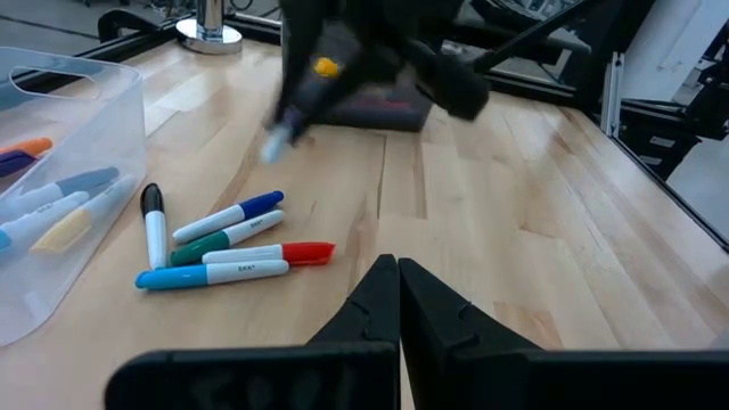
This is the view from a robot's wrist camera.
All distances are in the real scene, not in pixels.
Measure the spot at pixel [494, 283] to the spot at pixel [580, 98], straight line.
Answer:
608 mm
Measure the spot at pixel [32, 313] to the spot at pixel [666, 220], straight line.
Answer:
604 mm
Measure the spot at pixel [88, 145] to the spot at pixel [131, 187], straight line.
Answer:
59 mm
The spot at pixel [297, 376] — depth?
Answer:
36 mm
